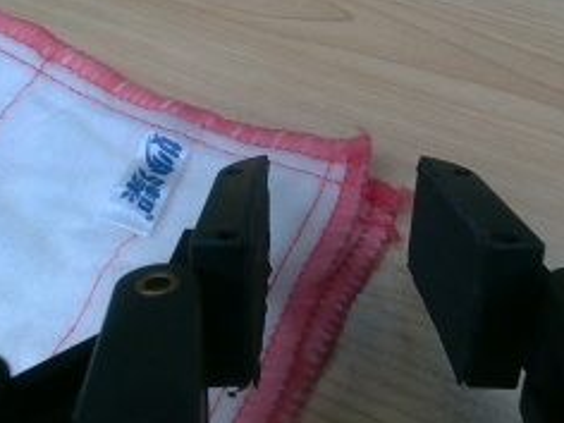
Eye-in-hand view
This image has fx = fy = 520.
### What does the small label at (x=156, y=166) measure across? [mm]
About 12 millimeters.

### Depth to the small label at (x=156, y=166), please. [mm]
About 134 millimeters.

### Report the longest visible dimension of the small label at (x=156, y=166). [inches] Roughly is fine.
About 1 inch.

